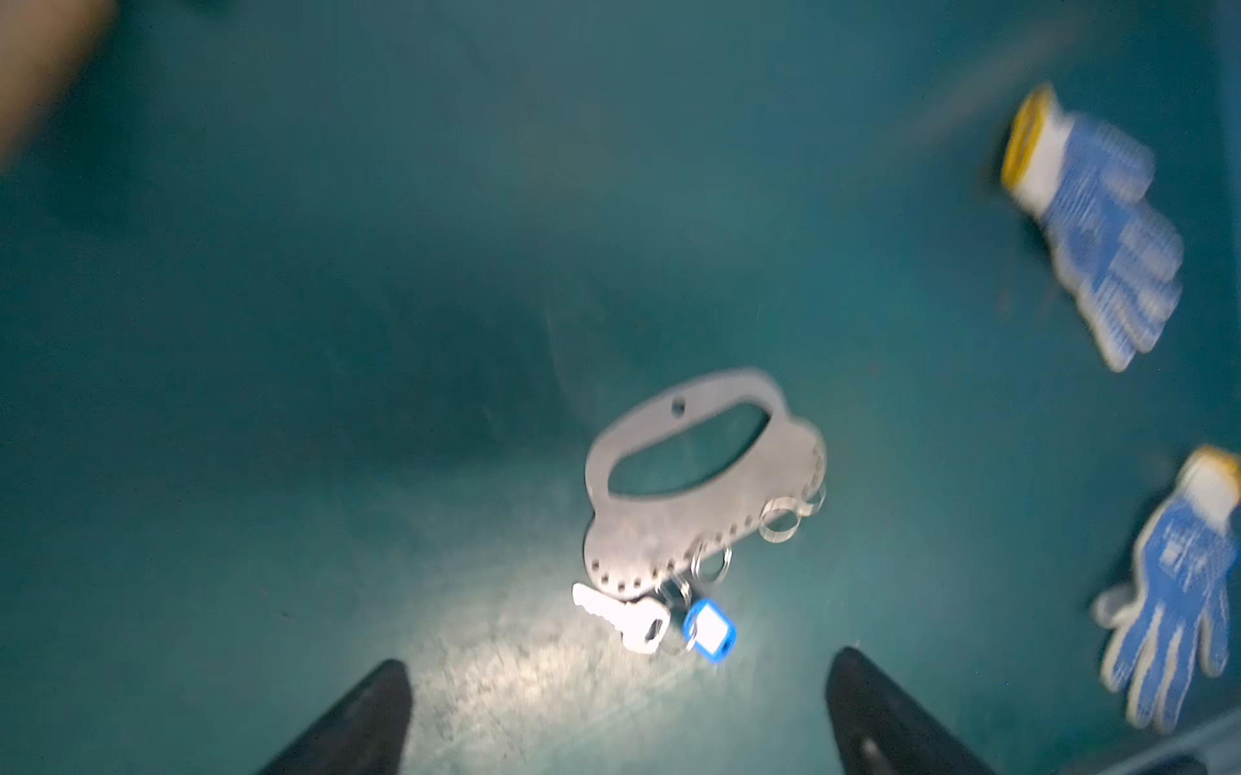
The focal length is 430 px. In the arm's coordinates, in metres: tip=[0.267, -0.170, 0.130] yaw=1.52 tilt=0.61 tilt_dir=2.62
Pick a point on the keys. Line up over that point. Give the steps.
Keys: pixel (624, 617)
Going straight down, the gripper lands at: (529, 563)
Gap right in the image ~ 0.049 m
Gap up in the image ~ -0.029 m
Image right, in the arm's axes = (cos(yaw), sin(yaw)) = (cos(1.52), sin(1.52)) = (0.051, 0.999)
Image up, in the arm's axes = (-sin(yaw), cos(yaw)) = (-0.999, 0.051)
Move = gap right * image right + gap up * image up = 0.049 * (0.051, 0.999) + (-0.029) * (-0.999, 0.051) = (0.031, 0.047) m
Target = tip + move = (0.267, -0.170) + (0.031, 0.047) = (0.298, -0.123) m
Distance to move = sqrt(0.031**2 + 0.047**2) = 0.056 m
Lined up to begin with (within 0.02 m)? 0.056 >= 0.02, so no
